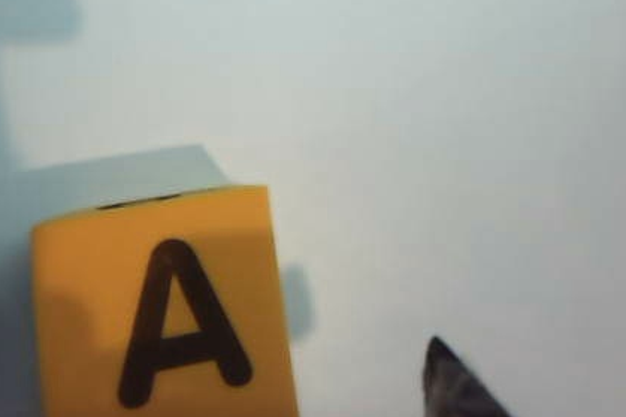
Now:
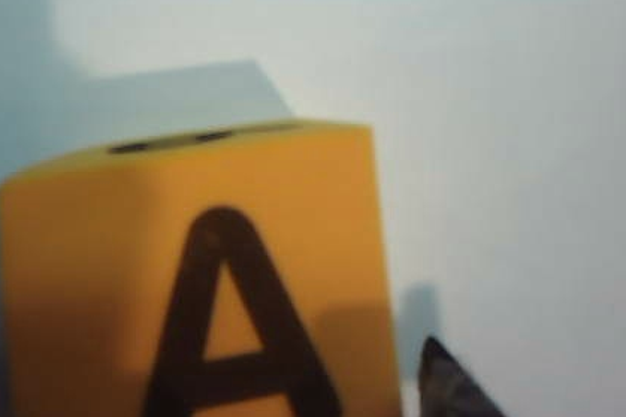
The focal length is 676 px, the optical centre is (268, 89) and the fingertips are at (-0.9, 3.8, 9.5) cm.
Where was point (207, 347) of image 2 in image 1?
[164, 329]
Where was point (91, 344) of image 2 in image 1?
[89, 329]
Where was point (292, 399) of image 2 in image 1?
[219, 363]
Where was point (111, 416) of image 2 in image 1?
[102, 376]
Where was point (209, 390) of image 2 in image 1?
[166, 357]
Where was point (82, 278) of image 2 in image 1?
[84, 286]
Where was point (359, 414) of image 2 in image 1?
[263, 373]
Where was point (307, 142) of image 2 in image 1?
[226, 197]
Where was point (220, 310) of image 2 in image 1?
[172, 305]
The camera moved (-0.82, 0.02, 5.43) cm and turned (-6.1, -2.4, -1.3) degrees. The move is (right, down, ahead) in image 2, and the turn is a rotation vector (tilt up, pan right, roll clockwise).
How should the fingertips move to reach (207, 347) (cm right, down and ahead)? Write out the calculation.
Same point in image 1: (164, 329)
Lens distortion: small
With the camera's turn undone = (164, 329) rotated by (6.1, 2.4, 1.3) degrees = (191, 248)
Disparity in y = 248 - 347 = -99 px
Pixels from centre = 248 - 89 = 159 px
Depth = (focal length * move down - pixels from centre * move ahead) / disparity = (676 * 0.02 - 159 * 5.43) / (-99) = (13.52 - 863.37) / (-99) = -849.85 / (-99) = 8.6 cm
Right of the camera = (x - centre x) * depth / focal length = (207 - 268) * 8.6 / 676 = -0.8 cm
Down from the camera = (y - centre y) * depth / focal length = (347 - 89) * 8.6 / 676 = 3.3 cm
From the fingertips = (right, down, depth) - fingertips = (-0.8, 3.3, 8.6) - (-0.9, 3.8, 9.5) = (0.1, -0.5, -0.9) cm
If I closed now, would that point be between the fingertips? yes
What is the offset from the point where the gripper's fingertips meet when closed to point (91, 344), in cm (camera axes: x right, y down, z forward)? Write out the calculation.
Same point in image 1: (89, 329)
Lens distortion: small
With the camera's turn undone = (89, 329) rotated by (6.1, 2.4, 1.3) degrees = (120, 245)
Disparity in y = 245 - 344 = -99 px
Pixels from centre = 245 - 89 = 156 px
Depth = (focal length * move down - pixels from centre * move ahead) / disparity = (676 * 0.02 - 156 * 5.43) / (-99) = (13.52 - 847.08) / (-99) = -833.56 / (-99) = 8.4 cm
Right of the camera = (x - centre x) * depth / focal length = (91 - 268) * 8.4 / 676 = -2.2 cm
Down from the camera = (y - centre y) * depth / focal length = (344 - 89) * 8.4 / 676 = 3.2 cm
From the fingertips = (right, down, depth) - fingertips = (-2.2, 3.2, 8.4) - (-0.9, 3.8, 9.5) = (-1.3, -0.6, -1.1) cm
If I closed now, would that point be between the fingertips? maybe
